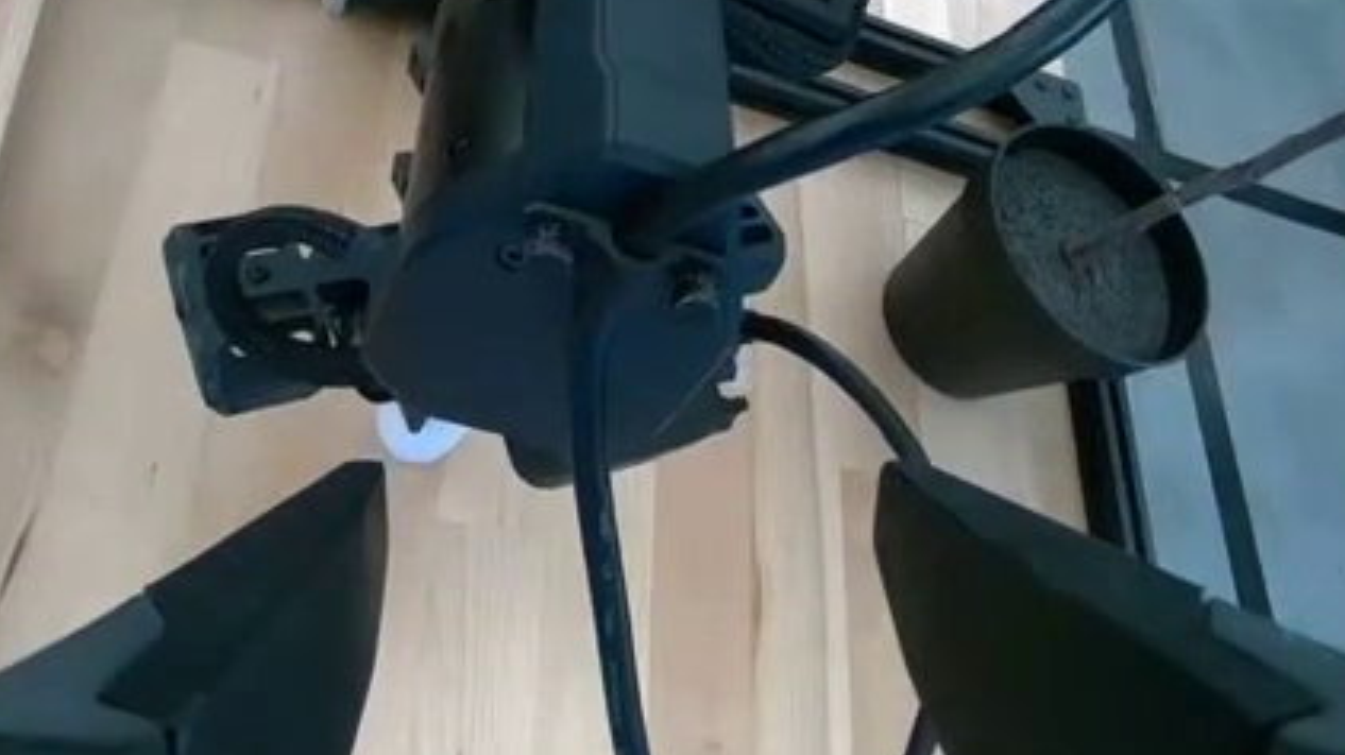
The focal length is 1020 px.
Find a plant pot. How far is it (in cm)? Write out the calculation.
Location: (1015, 320)
Opposite edges: (959, 199), (1131, 370)
Size in pixels = √((1131 − 959)² + (370 − 199)²) = 243 px
Real size ≈ 10.4 cm
Distance = focal length × real size / size in pixels = 1020 × 10.4 / 243 = 43.7 cm
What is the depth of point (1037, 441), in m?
0.539
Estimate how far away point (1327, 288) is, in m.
2.187
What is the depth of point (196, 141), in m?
0.434
